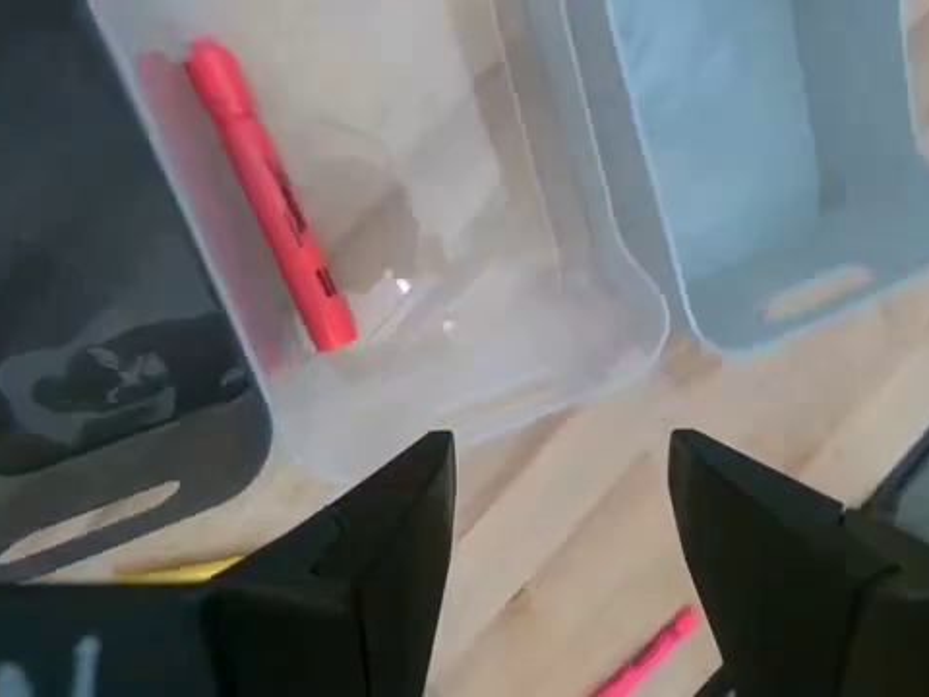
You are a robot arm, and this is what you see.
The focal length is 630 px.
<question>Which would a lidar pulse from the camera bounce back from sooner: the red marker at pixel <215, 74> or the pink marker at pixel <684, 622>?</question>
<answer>The red marker.</answer>
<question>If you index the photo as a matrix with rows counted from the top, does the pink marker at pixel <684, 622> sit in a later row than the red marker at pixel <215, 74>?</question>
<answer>Yes.</answer>
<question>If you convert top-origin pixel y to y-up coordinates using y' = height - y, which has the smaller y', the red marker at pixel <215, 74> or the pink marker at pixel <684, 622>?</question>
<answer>The pink marker.</answer>
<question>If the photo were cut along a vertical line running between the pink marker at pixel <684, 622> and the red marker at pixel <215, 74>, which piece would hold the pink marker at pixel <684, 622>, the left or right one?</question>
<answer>Right.</answer>
